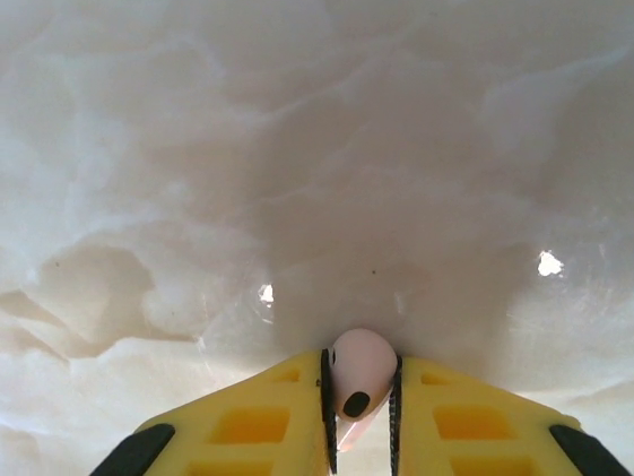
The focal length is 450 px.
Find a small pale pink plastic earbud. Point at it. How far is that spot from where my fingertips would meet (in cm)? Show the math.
Where the fingertips would meet: at (364, 377), depth ≈ 9.3 cm
Small pale pink plastic earbud: at (363, 357), depth ≈ 8.5 cm
Forward = object depth - fingertip depth = 8.5 - 9.3 = -0.8 cm
Right of the fingertips ≈ 0.0 cm
Down from the fingertips ≈ -0.7 cm
Straight-line distance = sqrt(forward^2 + right^2 + down^2) = sqrt((-0.8)^2 + 0.0^2 + (-0.7)^2) = 1.1 cm
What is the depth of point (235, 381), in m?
0.099
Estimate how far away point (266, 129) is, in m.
0.073
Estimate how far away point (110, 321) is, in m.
0.096
